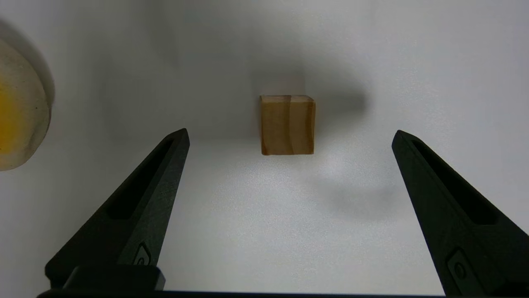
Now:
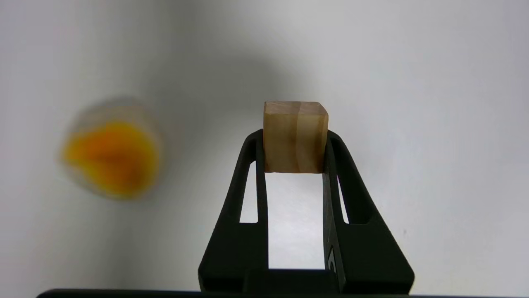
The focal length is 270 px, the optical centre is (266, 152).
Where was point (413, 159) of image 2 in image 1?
[427, 71]
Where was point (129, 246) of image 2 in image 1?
[38, 225]
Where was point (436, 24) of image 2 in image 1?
out of view
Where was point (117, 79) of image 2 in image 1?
out of view
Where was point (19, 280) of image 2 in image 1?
out of view
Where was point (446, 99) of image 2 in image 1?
out of view
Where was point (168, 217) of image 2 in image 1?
[81, 184]
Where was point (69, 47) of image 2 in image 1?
out of view
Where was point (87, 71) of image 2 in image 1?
out of view
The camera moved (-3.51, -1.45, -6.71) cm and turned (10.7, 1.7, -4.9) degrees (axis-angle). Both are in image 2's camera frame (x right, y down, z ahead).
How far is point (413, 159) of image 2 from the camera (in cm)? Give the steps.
Same point in image 1: (427, 71)
Lens distortion: small
Without the rotation = (427, 71) rotated by (-10.7, -1.7, 4.9) degrees = (415, 137)
Parallax in y = 137 − 159 = -22 px
Pixels from centre = 137 − 152 = -15 px
Depth = (focal length × move down − pixels from centre × move ahead) ÷ parallax = (270 × (-1.45) − (-15) × (-6.71)) ÷ (-22) = (-391.5 − 100.65) ÷ (-22) = -492.15 ÷ (-22) = 22.4 cm
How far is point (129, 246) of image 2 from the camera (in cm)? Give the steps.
Same point in image 1: (38, 225)
Lens distortion: small
Without the rotation = (38, 225) rotated by (-10.7, -1.7, 4.9) degrees = (0, 263)
Parallax in x = 0 − 129 = -129 px
Pixels from centre = 0 − 266 = -266 px
Depth = (focal length × move right − pixels from centre × move ahead) ÷ parallax = (270 × (-3.51) − (-266) × (-6.71)) ÷ (-129) = (-947.7 − 1784.86) ÷ (-129) = -2732.56 ÷ (-129) = 21.2 cm
